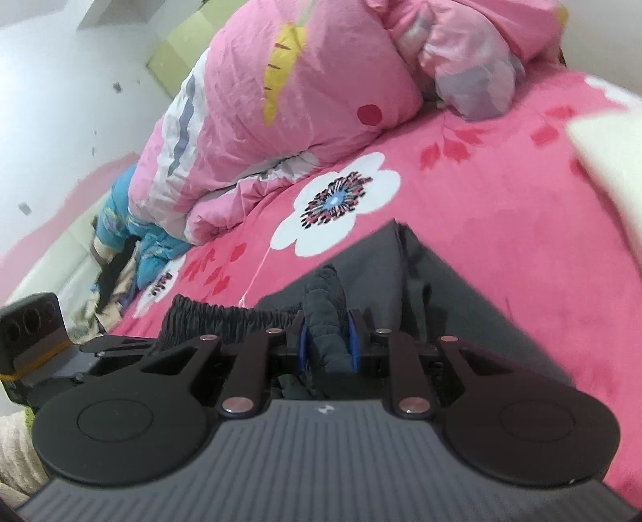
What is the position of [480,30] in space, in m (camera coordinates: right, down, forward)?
(0.231, -0.343, 0.311)

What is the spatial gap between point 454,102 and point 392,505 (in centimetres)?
51.1

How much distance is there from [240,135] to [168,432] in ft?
2.044

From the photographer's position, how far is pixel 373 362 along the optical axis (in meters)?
0.090

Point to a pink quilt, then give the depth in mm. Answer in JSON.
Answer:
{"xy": [281, 103], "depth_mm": 514}

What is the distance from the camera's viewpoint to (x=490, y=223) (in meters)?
0.208

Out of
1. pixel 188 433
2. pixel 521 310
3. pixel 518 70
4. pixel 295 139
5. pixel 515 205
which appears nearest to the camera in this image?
pixel 188 433

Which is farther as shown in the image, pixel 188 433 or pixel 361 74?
pixel 361 74

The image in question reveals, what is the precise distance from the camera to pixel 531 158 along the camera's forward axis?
0.740ft

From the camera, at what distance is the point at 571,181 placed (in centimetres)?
17.9

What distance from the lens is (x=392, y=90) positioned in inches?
18.63

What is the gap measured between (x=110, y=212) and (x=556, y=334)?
3.962 ft

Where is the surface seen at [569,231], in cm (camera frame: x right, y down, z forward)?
(16.6, -1.7, 15.6)

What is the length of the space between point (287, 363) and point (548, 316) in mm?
145

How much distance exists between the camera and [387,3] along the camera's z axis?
1.222 ft

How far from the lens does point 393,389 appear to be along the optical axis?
64mm

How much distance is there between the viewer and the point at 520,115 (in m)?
0.291

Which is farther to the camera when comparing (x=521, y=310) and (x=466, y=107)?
(x=466, y=107)
